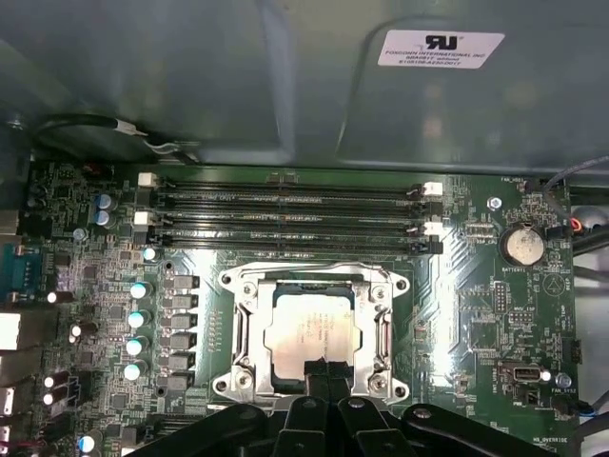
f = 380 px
[request] Tell me the distance from the camera to the cpu at column 306, row 336. Give it in mm.
[reply] 195 mm
[request] Pixel column 318, row 278 — depth (mm)?
[reply] 203 mm
[request] Any idea how far the cpu at column 306, row 336 is from pixel column 48, row 245 (mm)?
[reply] 152 mm
[request] From where the camera sits, does pixel column 488, row 434 lie nearer than pixel column 48, row 245? Yes or no?
[reply] Yes
[request] Are the camera and pixel column 387, row 365 less than 300 mm apart? Yes or no?
[reply] Yes
[request] Estimate how far from the lens pixel column 598, row 327 is. Give it in mm.
[reply] 218 mm
